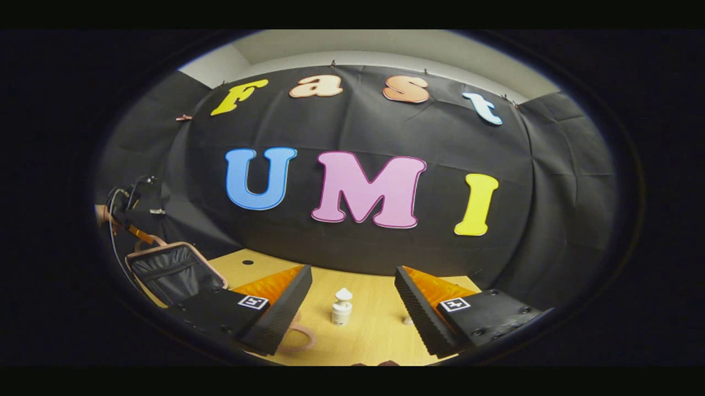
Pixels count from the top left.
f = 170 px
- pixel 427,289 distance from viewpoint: 9.5 centimetres
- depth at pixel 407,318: 36.6 centimetres
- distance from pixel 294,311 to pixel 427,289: 9.6 centimetres
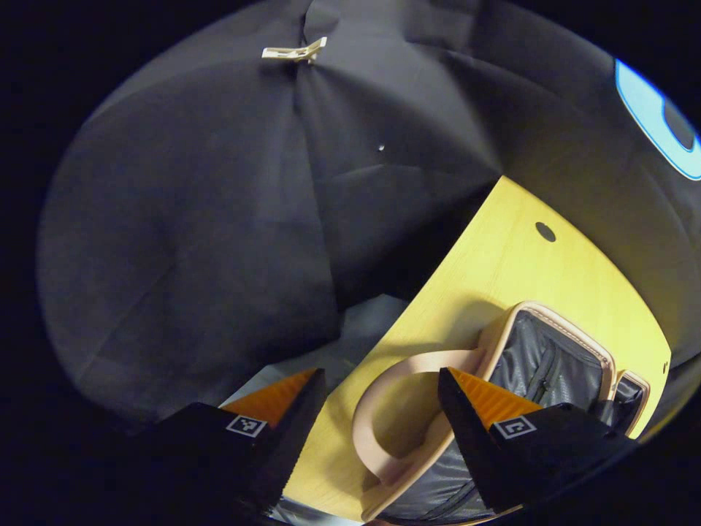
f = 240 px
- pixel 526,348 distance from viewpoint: 16.5 centimetres
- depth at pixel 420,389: 17.8 centimetres
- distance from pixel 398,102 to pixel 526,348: 45.4 centimetres
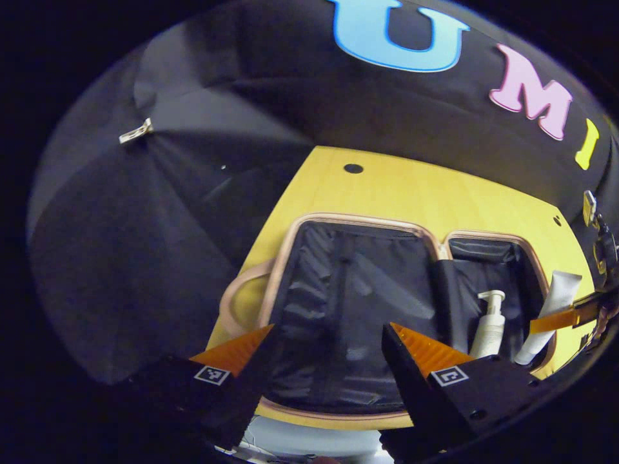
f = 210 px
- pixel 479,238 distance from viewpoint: 27.6 centimetres
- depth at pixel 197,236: 51.8 centimetres
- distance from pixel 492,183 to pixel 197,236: 96.8 centimetres
